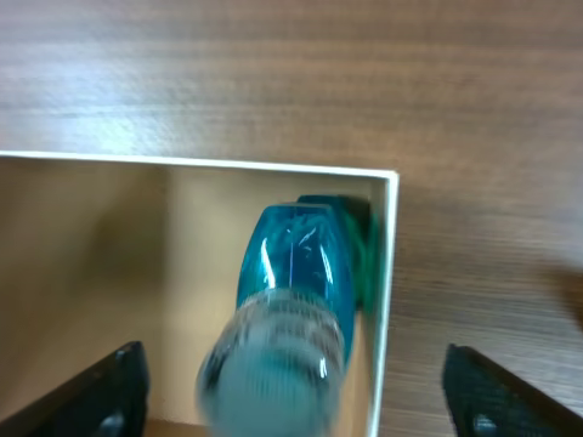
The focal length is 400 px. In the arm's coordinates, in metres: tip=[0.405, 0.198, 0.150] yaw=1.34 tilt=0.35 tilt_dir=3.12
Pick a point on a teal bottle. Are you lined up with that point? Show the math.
Teal bottle: pixel (273, 370)
Going straight down, the gripper lands at: (305, 361)
Gap right in the picture ≈ -0.005 m
Gap up in the picture ≈ 0.005 m (as if seen from straight overhead; perspective puts the point's pixel below the landing spot)
Picture right, in the arm's axes = (cos(yaw), sin(yaw)) = (cos(1.34), sin(1.34)) = (0.229, 0.973)
Picture up, in the arm's axes = (-sin(yaw), cos(yaw)) = (-0.973, 0.229)
Move = gap right × picture right + gap up × picture up = -0.005 × (0.229, 0.973) + 0.005 × (-0.973, 0.229) = (-0.006, -0.004) m
Goal = tip + move = (0.405, 0.198) + (-0.006, -0.004) = (0.399, 0.194) m
Length of the move = √((-0.006)² + (-0.004)²) = 0.007 m
Lined up (within 0.02 m)? 0.007 < 0.02, so yes
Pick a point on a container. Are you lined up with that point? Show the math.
Container: pixel (106, 237)
Going straight down, the gripper lands at: (305, 361)
Gap right in the picture ≈ -0.148 m
Gap up in the picture ≈ 0.006 m
Picture right, in the arm's axes = (cos(yaw), sin(yaw)) = (cos(1.34), sin(1.34)) = (0.229, 0.973)
Picture up, in the arm's axes = (-sin(yaw), cos(yaw)) = (-0.973, 0.229)
Move = gap right × picture right + gap up × picture up = -0.148 × (0.229, 0.973) + 0.006 × (-0.973, 0.229) = (-0.040, -0.143) m
Goal = tip + move = (0.405, 0.198) + (-0.040, -0.143) = (0.365, 0.055) m
Length of the move = √((-0.040)² + (-0.143)²) = 0.148 m
Lined up (within 0.02 m)? 0.148 ≥ 0.02, so no
